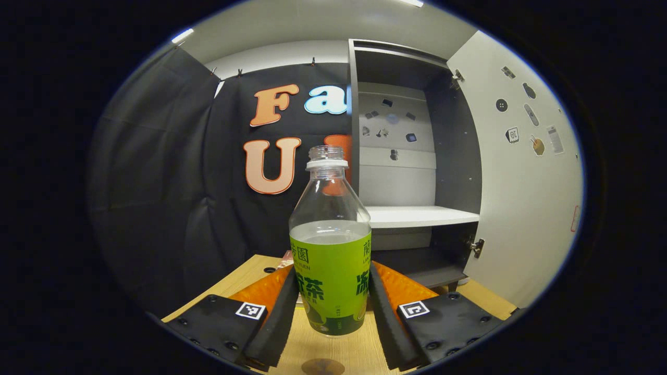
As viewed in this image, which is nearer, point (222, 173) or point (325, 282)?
point (325, 282)

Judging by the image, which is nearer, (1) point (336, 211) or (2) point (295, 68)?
(1) point (336, 211)

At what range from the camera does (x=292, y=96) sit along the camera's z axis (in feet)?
2.56

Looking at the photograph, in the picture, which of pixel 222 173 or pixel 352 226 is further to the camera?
pixel 222 173

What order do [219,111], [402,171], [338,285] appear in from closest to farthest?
[338,285] < [402,171] < [219,111]

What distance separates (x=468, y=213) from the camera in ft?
1.15

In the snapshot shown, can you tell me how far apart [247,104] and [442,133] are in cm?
101.5

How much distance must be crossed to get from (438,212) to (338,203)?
41.1 cm

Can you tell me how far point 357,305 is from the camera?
98mm

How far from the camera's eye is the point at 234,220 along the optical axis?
793mm

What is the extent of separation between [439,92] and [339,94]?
52.6 cm

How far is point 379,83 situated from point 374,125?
26.9 centimetres

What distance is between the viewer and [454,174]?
447 millimetres

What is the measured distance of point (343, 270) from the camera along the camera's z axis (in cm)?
9.3

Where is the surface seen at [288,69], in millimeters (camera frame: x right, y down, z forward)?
(-295, -901, 801)

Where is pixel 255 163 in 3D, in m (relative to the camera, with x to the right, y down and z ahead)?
(-0.391, -0.146, 0.764)

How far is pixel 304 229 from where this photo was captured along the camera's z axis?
0.10 metres

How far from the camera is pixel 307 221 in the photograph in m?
0.10

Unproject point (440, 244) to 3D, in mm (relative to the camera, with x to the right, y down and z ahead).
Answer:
(389, 228, 477)

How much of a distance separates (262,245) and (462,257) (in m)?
0.91

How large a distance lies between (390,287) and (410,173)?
1.844ft

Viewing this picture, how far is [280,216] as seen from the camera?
0.78 meters

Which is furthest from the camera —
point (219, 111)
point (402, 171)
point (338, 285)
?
point (219, 111)
